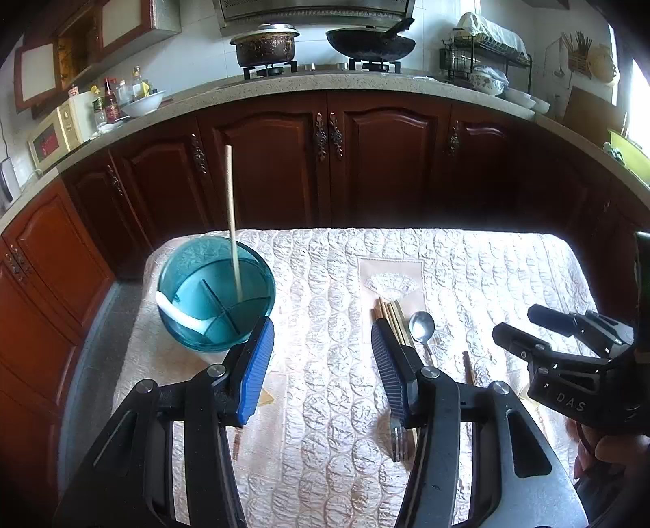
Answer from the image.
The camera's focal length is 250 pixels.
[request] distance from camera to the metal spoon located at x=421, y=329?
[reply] 31.6 centimeters
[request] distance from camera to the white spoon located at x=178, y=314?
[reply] 21.7 centimeters
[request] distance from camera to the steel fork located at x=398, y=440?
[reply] 21.7 centimeters
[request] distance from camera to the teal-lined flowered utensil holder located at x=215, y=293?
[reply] 27.5 centimeters
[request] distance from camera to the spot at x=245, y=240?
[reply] 38.9 centimeters
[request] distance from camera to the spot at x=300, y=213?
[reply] 89.1 centimeters
